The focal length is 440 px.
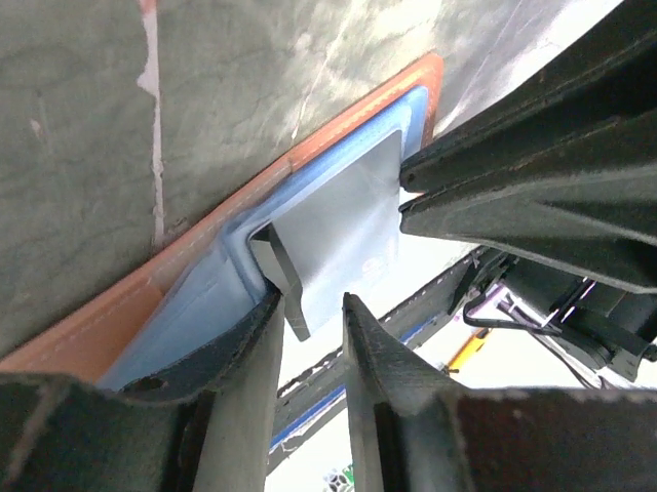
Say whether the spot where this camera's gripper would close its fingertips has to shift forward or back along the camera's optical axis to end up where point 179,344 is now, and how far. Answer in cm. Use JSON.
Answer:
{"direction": "back", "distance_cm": 2.6}

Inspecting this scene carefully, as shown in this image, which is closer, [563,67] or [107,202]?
[107,202]

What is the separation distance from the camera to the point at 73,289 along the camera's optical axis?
9.0 cm

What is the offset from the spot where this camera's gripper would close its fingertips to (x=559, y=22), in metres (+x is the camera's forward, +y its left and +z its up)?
(0.032, -0.101, 0.111)

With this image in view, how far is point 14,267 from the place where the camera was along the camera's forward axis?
0.078m

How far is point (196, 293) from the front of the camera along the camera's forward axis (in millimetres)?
116

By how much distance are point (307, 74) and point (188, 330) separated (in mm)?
75

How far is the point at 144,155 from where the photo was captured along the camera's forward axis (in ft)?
0.269

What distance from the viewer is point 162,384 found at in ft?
0.240

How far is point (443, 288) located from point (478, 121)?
0.236 meters

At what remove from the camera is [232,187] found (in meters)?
0.105

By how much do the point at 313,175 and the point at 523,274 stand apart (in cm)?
35.5

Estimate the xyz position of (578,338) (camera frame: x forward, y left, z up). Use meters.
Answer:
(0.374, -0.213, -0.079)

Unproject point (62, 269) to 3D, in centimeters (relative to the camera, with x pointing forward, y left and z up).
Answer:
(8.5, 5.1, -0.4)

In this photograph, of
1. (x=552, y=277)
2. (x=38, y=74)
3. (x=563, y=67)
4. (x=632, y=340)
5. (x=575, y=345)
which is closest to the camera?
(x=38, y=74)

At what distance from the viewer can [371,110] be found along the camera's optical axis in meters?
0.122

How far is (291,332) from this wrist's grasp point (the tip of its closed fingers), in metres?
0.041

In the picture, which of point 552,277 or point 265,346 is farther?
point 552,277

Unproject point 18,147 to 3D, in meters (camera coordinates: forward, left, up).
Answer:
(0.066, 0.046, 0.015)

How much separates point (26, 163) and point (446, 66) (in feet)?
0.386

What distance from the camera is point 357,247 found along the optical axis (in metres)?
0.166

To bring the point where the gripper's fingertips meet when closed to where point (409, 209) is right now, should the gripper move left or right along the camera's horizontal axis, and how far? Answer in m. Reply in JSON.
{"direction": "right", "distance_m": 0.030}

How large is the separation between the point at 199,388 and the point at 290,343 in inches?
4.86

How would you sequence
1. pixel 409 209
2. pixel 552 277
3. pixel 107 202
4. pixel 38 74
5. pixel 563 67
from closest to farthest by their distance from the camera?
pixel 38 74 < pixel 107 202 < pixel 563 67 < pixel 409 209 < pixel 552 277

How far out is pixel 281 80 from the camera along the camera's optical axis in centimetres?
9.4

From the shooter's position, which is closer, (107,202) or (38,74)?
(38,74)

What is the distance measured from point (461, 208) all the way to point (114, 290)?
0.091 m
